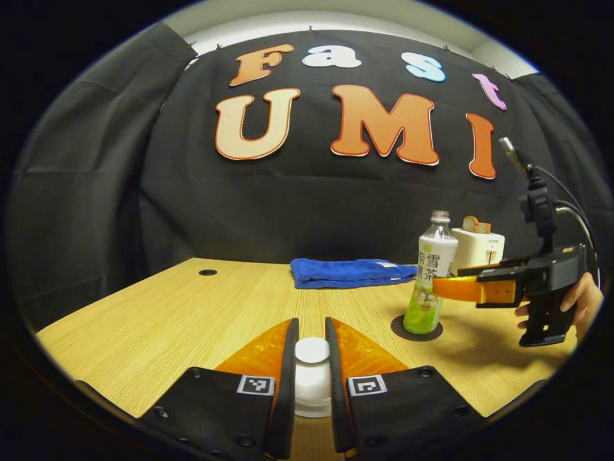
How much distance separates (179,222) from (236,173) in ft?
1.079

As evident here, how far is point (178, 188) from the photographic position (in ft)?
2.225

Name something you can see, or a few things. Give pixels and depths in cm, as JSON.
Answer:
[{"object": "white teacup lid", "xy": [311, 375], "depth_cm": 8.3}, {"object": "bottle", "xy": [429, 281], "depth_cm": 25.6}]

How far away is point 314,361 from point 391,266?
55.9 cm

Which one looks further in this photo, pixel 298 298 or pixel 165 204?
pixel 165 204

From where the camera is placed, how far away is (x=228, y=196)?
2.223ft

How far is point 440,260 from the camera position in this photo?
0.241 metres

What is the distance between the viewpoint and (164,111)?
2.005ft

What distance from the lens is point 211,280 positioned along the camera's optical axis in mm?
527

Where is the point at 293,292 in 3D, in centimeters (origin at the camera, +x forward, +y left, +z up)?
(49.2, 3.3, -17.8)

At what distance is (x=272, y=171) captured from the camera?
65.0cm

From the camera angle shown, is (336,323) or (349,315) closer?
(336,323)

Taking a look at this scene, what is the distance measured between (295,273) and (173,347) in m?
0.393

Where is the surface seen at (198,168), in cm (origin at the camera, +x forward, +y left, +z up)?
(66.6, 41.1, 27.0)

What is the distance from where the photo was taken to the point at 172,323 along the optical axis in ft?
0.916

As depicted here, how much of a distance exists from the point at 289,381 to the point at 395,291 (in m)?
0.484

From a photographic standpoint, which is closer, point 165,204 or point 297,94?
point 297,94

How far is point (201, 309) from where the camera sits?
358mm
